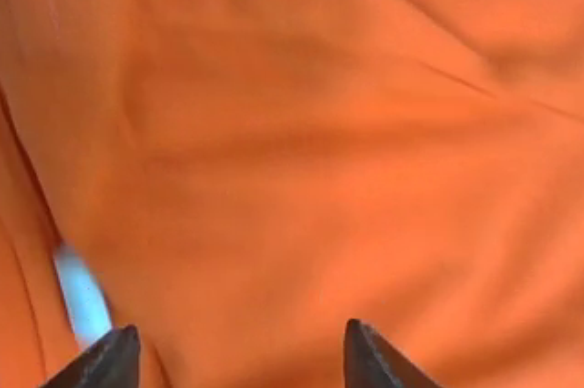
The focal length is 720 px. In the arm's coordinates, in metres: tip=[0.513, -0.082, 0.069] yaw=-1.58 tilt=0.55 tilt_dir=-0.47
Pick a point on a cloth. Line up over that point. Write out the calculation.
Cloth: at (464, 82)
Spot straight below the gripper: (190, 248)
Error right in the picture ≈ 0.079 m
Error up in the picture ≈ 0.041 m
Picture right, in the arm's axes = (cos(yaw), sin(yaw)) = (cos(-1.58), sin(-1.58)) = (-0.009, -1.000)
Picture up, in the arm's axes = (-sin(yaw), cos(yaw)) = (1.000, -0.009)
Move = error right · picture right + error up · picture up = 0.079 · (-0.009, -1.000) + 0.041 · (1.000, -0.009) = (0.040, -0.079) m
New position = tip + move = (0.513, -0.082) + (0.040, -0.079) = (0.553, -0.161) m
Distance to move = √(0.040² + (-0.079)²) = 0.089 m
Lined up before the move (within 0.02 m)? 0.089 ≥ 0.02, so no
